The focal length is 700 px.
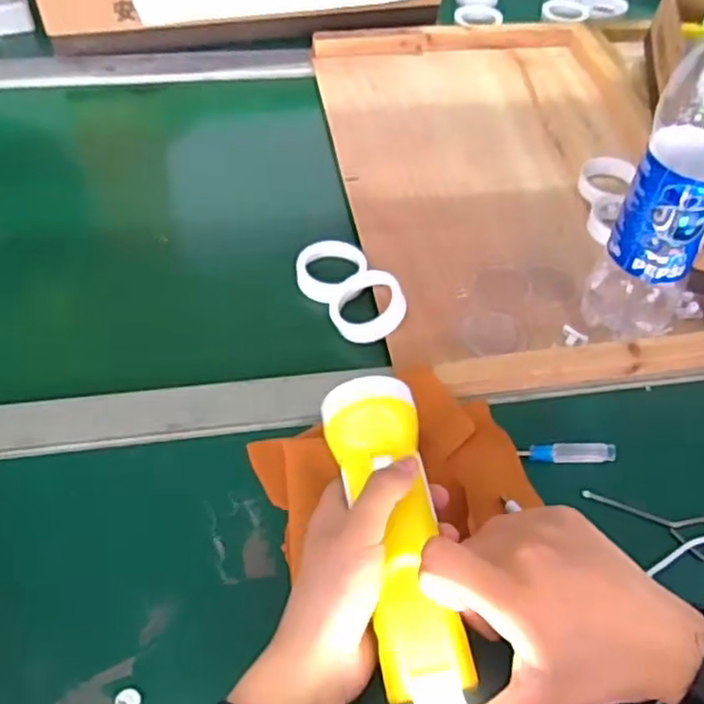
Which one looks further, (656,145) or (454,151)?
(454,151)

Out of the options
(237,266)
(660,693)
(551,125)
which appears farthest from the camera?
(237,266)

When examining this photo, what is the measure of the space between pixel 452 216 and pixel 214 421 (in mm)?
272

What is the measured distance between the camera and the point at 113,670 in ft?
1.143

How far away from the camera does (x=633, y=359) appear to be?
18.65 inches

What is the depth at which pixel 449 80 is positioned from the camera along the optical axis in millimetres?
751

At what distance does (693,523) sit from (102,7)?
70.8cm

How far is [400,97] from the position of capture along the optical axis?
0.724m

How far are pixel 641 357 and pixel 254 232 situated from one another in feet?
1.686

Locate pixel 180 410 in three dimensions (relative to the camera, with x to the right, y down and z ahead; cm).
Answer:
(-11.0, 4.1, 46.2)

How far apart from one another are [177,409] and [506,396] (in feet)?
0.718

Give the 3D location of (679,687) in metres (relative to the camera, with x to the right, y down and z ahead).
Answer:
(0.137, 0.140, 0.273)

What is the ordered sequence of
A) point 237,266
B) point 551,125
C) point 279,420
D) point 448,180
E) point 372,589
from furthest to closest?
1. point 237,266
2. point 551,125
3. point 448,180
4. point 279,420
5. point 372,589

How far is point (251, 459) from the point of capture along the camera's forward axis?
16.94 inches

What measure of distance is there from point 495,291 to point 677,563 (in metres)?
0.233

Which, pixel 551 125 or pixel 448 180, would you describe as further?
pixel 551 125

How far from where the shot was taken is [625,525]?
0.411 metres

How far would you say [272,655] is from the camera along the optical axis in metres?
0.300

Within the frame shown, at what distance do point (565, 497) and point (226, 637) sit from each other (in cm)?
21.8

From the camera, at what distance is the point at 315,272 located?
0.544m

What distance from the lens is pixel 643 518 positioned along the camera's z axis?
41.1cm

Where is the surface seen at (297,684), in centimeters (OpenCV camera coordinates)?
(-2.2, 14.5, 29.1)
